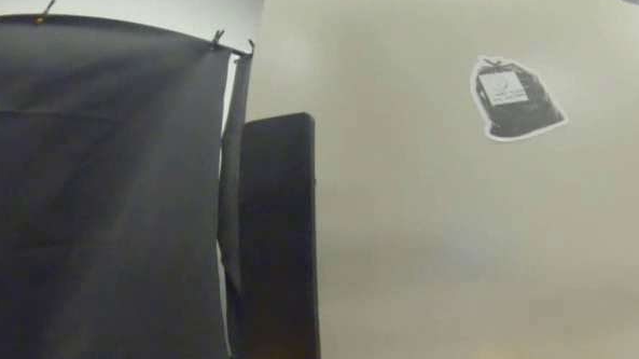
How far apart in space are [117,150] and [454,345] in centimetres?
78.1

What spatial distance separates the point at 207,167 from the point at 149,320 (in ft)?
1.404

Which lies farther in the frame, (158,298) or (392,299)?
(158,298)

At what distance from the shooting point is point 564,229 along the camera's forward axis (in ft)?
0.426

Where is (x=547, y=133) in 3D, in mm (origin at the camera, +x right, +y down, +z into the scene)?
(110, -34, 146)

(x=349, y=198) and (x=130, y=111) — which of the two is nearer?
(x=349, y=198)

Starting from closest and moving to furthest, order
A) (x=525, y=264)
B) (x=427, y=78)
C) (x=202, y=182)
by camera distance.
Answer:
(x=525, y=264), (x=427, y=78), (x=202, y=182)

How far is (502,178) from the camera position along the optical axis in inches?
5.73

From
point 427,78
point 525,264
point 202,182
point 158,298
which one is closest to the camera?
point 525,264

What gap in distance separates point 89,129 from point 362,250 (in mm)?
758

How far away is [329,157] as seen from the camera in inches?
6.73

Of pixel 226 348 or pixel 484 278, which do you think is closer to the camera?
pixel 484 278

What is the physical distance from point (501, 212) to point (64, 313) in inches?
27.69

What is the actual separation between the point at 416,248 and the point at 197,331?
27.21 inches

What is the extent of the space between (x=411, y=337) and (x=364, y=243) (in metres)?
0.053

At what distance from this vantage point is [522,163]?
0.145 metres

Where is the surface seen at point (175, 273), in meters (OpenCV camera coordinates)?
(-0.318, 0.210, 0.682)

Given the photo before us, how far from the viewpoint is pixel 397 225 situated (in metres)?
0.152

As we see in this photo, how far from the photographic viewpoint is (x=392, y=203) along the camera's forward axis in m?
0.156

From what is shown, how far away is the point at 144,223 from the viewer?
671 mm

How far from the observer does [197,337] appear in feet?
2.158

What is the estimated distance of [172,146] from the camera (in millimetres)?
789

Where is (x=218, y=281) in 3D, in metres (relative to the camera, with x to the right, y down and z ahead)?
(-0.241, 0.257, 0.751)
